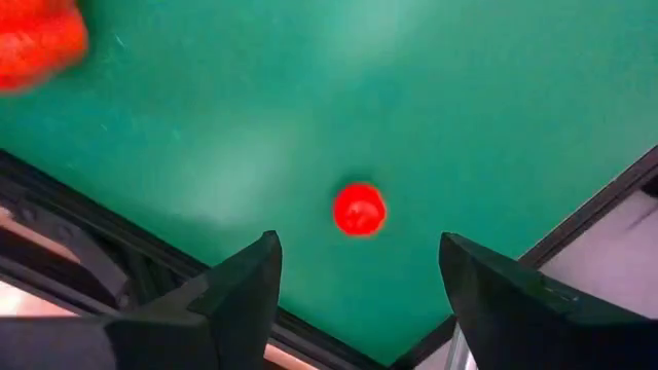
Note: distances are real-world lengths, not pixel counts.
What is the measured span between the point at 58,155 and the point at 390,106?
203 millimetres

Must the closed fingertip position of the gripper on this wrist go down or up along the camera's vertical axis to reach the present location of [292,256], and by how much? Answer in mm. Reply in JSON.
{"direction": "down", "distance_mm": 30}

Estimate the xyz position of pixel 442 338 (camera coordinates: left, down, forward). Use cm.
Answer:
(-8.9, 12.1, 26.7)

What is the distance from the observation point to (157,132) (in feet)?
0.649

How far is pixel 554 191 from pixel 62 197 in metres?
0.322

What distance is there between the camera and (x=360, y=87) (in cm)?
19.4

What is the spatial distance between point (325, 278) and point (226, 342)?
0.623 ft

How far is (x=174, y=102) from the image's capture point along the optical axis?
0.191m

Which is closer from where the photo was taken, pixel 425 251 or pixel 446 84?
pixel 446 84

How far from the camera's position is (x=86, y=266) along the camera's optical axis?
197 millimetres

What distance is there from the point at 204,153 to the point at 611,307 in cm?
19.9

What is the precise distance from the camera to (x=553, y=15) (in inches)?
7.25

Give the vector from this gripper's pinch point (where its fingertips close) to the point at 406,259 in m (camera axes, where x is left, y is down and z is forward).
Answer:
(-0.046, 0.034, 0.139)

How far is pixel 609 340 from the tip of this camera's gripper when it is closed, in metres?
0.068

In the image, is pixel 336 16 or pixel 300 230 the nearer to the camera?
pixel 336 16

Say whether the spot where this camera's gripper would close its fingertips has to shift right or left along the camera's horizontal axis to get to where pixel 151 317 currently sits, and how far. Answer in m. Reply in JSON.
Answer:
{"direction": "left", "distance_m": 0.041}

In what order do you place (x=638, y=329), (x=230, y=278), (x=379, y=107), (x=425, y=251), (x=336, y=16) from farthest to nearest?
1. (x=425, y=251)
2. (x=379, y=107)
3. (x=336, y=16)
4. (x=230, y=278)
5. (x=638, y=329)

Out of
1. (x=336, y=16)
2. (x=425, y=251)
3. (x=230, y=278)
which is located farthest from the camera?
(x=425, y=251)

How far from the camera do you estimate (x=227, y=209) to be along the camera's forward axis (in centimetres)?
22.2

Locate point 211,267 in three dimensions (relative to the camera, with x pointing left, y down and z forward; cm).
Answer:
(8.7, 5.8, 24.0)

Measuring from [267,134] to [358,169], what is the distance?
2.40 inches

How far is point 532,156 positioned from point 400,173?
0.089 metres

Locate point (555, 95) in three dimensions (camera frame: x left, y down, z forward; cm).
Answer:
(-13.8, -5.7, 20.3)

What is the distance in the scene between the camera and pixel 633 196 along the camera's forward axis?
234 mm

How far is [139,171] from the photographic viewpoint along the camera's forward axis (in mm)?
207

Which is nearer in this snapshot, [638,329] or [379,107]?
[638,329]

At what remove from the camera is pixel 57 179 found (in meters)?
0.206
